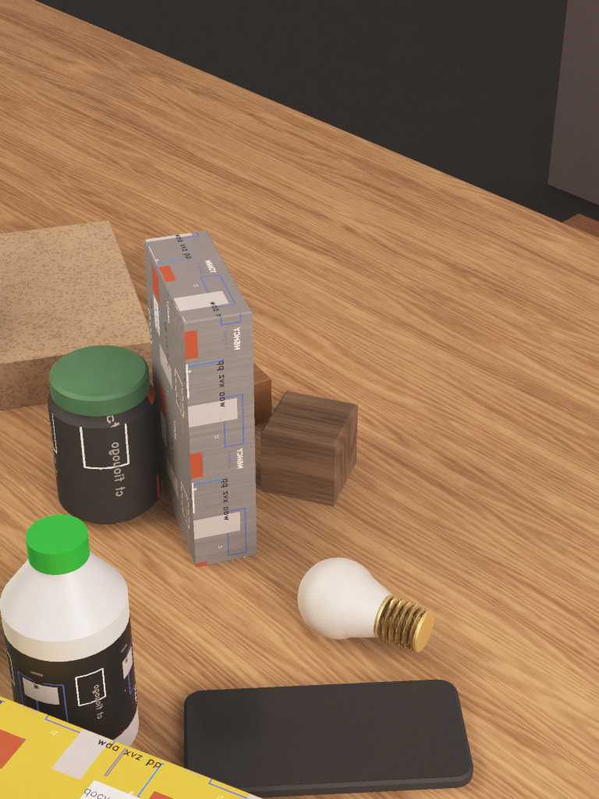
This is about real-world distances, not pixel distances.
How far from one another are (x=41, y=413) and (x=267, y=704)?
32.7 centimetres

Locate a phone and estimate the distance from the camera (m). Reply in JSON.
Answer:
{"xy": [329, 738], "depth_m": 0.773}

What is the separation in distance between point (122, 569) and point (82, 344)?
0.20 meters

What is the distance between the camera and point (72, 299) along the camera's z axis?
42.55 inches

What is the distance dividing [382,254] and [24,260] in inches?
11.56

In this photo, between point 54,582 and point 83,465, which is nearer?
point 54,582

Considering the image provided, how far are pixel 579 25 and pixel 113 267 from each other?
178.0 centimetres

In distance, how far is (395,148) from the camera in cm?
302.0

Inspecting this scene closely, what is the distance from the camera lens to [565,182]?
111.96 inches

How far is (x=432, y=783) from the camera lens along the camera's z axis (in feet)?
2.46

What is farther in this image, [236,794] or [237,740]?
[237,740]

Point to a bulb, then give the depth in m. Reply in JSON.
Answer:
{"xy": [359, 606], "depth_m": 0.817}

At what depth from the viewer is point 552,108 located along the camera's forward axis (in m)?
3.19

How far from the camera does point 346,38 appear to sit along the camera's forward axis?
3.52 metres

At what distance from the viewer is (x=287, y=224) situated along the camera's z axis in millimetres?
1262

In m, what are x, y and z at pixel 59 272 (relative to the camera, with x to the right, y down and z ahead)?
(-0.181, -0.096, 1.113)

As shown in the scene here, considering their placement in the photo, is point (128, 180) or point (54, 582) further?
point (128, 180)

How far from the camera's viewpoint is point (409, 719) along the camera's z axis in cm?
78.4

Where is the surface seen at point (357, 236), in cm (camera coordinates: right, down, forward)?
(4.9, -13.7, 124.4)
